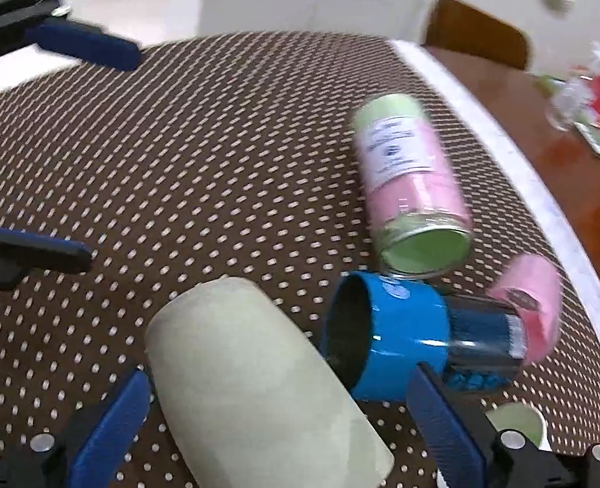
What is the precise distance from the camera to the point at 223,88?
30.6 centimetres

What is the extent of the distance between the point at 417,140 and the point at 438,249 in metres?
0.076

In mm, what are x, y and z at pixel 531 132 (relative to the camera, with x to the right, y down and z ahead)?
(387, -193, 482)

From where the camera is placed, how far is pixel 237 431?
0.364ft

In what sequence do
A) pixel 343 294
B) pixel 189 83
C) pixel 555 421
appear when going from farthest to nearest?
pixel 189 83 > pixel 555 421 > pixel 343 294

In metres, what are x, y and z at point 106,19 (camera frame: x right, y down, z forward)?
(-1.087, -1.344, 1.544)

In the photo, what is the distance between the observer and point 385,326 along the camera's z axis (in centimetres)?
15.0

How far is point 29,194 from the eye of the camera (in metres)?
0.203

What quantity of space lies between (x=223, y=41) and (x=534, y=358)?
0.425 m

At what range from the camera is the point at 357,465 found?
0.107 meters

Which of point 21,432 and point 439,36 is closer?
point 21,432

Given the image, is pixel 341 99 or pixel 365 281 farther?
pixel 341 99

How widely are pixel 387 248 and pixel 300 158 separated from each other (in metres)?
0.111

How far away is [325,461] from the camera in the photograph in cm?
10.5

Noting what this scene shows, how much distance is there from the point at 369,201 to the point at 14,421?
0.264 meters

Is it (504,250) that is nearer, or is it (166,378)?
(166,378)

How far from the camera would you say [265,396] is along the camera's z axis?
117mm

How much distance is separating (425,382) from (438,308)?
7.3 centimetres

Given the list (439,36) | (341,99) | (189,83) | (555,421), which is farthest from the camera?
(439,36)

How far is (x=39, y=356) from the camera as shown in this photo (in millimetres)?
157

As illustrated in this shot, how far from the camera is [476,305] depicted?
17.5cm

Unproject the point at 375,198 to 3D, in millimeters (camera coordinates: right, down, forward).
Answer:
(50, -31, 231)

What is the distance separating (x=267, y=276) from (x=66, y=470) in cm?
17.4
